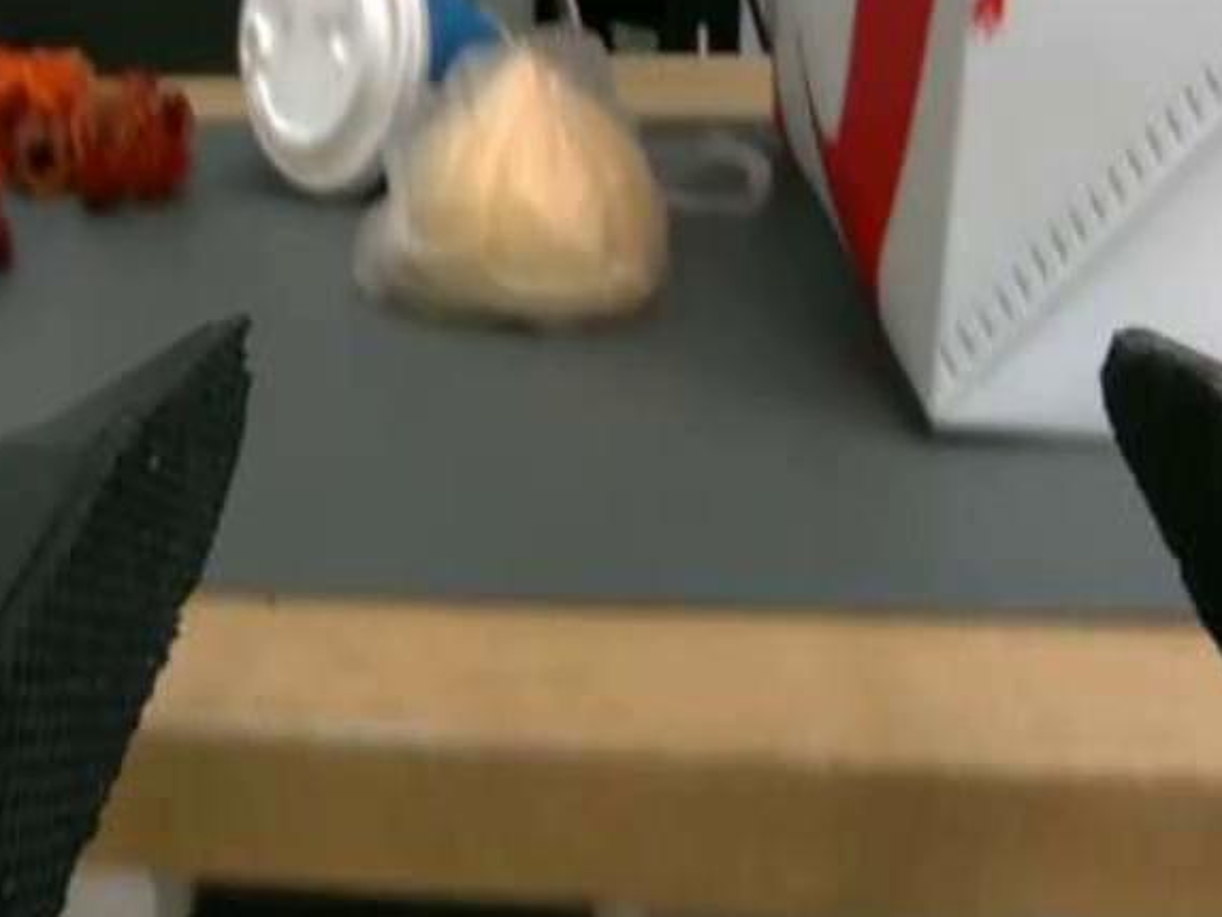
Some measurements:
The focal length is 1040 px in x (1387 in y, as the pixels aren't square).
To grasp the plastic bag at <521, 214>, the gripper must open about 7.8 cm.
